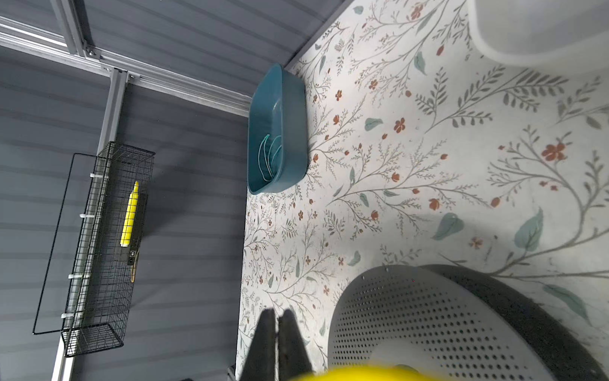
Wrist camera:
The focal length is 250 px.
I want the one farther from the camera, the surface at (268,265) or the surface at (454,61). the surface at (268,265)
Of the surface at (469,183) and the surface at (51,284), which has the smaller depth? the surface at (469,183)
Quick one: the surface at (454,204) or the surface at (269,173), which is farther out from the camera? the surface at (269,173)
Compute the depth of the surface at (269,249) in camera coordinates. 575 millimetres
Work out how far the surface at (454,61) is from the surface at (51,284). 806 millimetres
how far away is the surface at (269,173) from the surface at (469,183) 403 millimetres
